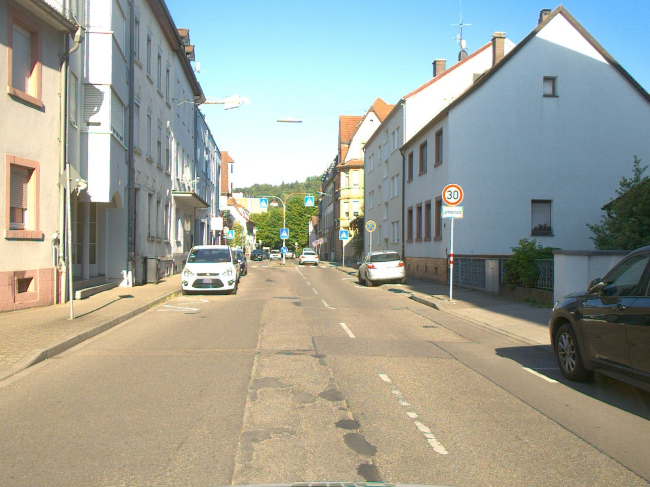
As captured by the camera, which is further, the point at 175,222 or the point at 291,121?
the point at 175,222

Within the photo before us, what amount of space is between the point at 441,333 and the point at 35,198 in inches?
383

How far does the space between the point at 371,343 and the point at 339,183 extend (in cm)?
6764

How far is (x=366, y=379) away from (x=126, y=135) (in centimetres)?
1844

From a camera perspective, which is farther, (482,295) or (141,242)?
(141,242)

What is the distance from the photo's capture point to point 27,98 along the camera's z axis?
14.6 meters

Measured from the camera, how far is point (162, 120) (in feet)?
101

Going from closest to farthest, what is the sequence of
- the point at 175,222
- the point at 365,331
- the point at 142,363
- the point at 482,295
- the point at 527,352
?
the point at 142,363, the point at 527,352, the point at 365,331, the point at 482,295, the point at 175,222

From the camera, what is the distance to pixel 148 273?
26.0 m

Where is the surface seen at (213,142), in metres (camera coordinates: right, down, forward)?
(-9.83, -8.48, 57.29)

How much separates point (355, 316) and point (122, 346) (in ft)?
20.3

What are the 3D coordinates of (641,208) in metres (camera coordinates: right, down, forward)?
(8.55, -0.91, 17.93)

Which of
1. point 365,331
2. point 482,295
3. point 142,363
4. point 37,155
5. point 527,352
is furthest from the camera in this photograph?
point 482,295

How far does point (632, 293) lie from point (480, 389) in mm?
1826

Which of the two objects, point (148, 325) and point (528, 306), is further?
point (528, 306)

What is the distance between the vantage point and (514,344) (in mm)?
11026

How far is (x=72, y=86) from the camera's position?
17.7m

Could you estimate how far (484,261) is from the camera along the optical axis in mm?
22546

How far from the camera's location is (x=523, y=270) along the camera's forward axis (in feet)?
60.5

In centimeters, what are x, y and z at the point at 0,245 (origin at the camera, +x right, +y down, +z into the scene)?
(-686, 5, 1369)

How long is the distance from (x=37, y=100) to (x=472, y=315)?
1128 centimetres

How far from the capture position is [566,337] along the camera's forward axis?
7999 mm

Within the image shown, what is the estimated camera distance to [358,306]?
1773 cm
